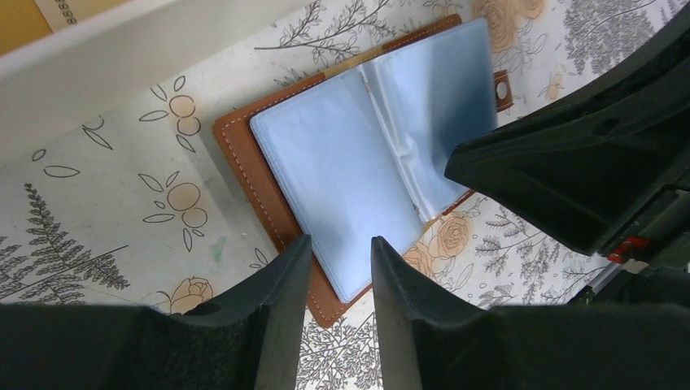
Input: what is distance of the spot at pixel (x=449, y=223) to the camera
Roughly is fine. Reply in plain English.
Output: The spot at pixel (x=449, y=223) appears at a camera distance of 22 cm.
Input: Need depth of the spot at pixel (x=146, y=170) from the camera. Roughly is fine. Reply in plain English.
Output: The distance between the camera and the spot at pixel (x=146, y=170) comes out to 14 cm.
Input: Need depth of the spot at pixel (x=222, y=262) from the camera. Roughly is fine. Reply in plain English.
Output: The z-distance from the camera to the spot at pixel (x=222, y=262) is 15 cm.
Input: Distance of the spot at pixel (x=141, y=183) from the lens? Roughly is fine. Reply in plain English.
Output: The spot at pixel (x=141, y=183) appears at a camera distance of 14 cm.
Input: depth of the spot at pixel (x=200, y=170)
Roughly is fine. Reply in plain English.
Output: In camera coordinates, the spot at pixel (x=200, y=170) has a depth of 15 cm.
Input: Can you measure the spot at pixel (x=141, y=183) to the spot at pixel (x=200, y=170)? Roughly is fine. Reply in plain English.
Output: A straight line from the spot at pixel (x=141, y=183) to the spot at pixel (x=200, y=170) would be 2 cm long.
